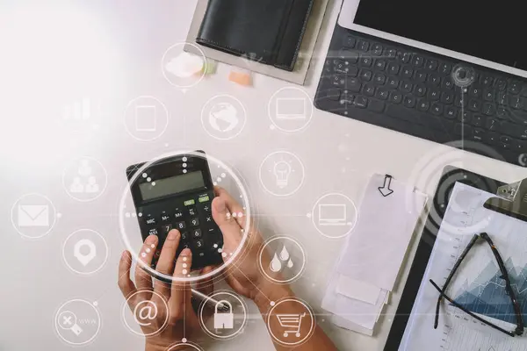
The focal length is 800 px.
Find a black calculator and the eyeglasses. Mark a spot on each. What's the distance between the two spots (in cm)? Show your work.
Black calculator: at (178, 205), depth ~ 92.8 cm
Eyeglasses: at (503, 276), depth ~ 92.0 cm
Difference across the image ~ 38.4 cm
Depth difference = 92.8 - 92.0 = 0.8 cm
Distance = sqrt(difference across the image**2 + depth difference**2) = sqrt(38.4**2 + 0.8**2) = 38.4 cm
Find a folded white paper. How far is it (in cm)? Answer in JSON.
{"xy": [381, 233], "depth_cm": 94.0}
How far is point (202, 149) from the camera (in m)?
0.95
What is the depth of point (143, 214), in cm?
93.1
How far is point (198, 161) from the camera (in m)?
0.94
